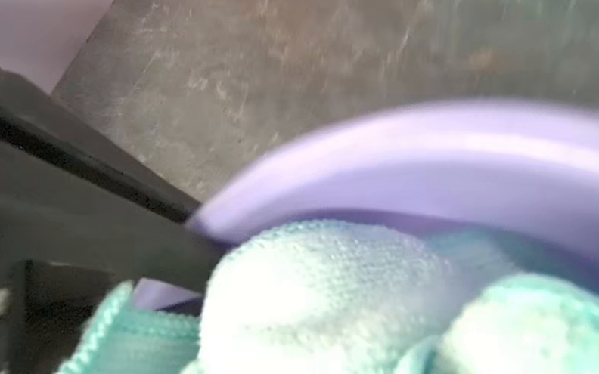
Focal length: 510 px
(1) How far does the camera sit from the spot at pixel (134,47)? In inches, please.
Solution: 19.7 inches.
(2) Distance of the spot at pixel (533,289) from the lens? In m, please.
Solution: Close to 0.061 metres.
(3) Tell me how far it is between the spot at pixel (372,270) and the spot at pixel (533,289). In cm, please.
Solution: I'd say 2.7 centimetres.
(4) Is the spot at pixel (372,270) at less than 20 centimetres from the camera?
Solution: Yes.
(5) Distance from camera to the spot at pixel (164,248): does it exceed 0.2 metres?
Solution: No.
